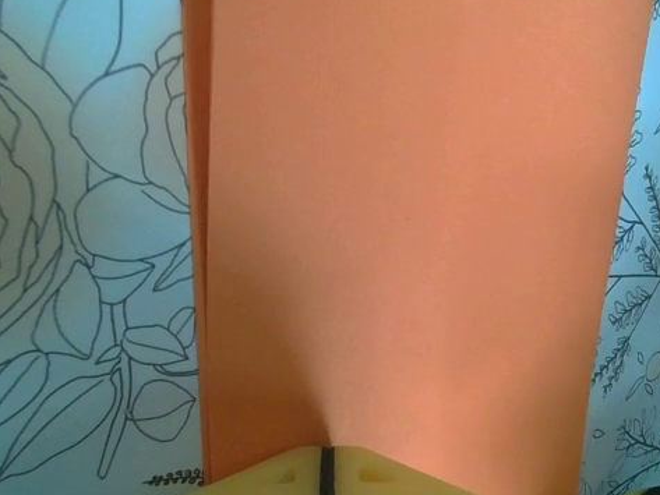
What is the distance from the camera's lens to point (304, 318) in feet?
0.280

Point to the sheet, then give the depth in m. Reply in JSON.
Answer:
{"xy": [409, 216], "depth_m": 0.093}

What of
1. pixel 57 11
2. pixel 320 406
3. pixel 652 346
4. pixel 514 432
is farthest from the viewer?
pixel 652 346

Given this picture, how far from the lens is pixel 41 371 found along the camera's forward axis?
67mm

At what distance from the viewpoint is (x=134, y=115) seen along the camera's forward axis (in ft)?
0.225

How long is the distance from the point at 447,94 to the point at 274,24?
0.033 m

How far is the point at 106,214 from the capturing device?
0.068 meters

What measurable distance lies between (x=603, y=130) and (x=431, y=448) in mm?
77

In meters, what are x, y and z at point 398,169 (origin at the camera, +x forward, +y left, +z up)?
(0.090, -0.011, 0.013)

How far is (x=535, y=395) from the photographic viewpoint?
0.402ft

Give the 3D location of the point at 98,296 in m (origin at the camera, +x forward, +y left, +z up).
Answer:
(0.069, 0.030, -0.006)

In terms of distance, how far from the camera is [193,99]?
7.2cm

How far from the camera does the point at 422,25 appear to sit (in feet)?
0.288

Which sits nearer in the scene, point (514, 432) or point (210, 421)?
point (210, 421)

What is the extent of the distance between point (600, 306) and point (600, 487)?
0.180ft

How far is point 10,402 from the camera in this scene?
0.213 feet

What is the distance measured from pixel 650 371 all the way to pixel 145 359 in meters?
0.140

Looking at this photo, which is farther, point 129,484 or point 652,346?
point 652,346
